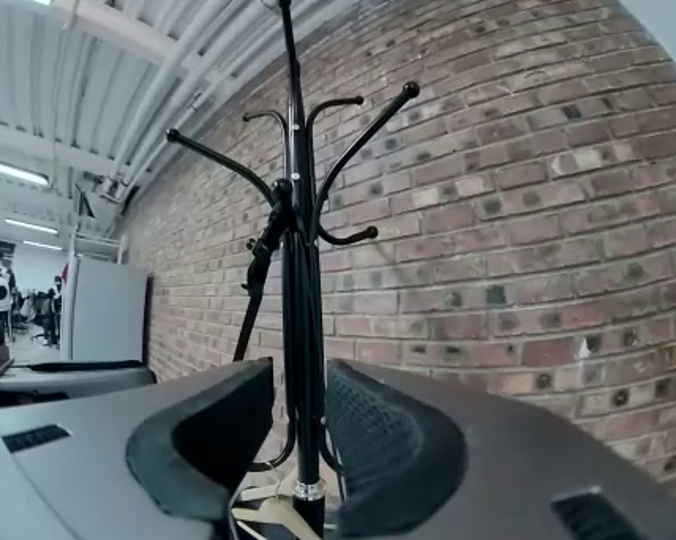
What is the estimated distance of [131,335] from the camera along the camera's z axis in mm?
1286

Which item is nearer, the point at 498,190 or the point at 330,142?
the point at 498,190

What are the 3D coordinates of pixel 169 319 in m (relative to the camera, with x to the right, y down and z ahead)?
(-0.991, 0.327, 1.211)

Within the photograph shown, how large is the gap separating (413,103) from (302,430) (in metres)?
0.78

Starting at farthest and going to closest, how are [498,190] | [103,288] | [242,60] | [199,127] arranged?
[199,127]
[103,288]
[242,60]
[498,190]

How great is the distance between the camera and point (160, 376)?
124.0 cm

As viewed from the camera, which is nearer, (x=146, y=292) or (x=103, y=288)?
(x=103, y=288)

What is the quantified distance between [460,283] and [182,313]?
4.199ft

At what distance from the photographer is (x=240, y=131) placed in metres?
1.03

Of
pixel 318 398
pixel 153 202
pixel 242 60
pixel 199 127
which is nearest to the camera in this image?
pixel 318 398

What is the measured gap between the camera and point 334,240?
14.48 inches

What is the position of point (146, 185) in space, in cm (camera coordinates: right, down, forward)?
(-222.6, -96.3, 212.1)

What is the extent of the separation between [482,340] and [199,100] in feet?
5.85

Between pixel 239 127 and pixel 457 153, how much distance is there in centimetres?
108.0

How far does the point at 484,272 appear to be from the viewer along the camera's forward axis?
18.53 inches

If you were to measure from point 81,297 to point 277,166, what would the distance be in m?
1.51

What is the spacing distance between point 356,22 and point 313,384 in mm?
1246

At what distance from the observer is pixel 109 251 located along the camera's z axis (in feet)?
6.85

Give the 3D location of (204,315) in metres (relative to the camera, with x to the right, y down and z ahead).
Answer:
(-0.605, 0.222, 0.990)

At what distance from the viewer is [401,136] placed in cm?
58.6

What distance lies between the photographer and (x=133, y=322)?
1.31 metres

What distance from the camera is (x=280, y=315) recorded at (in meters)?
0.74
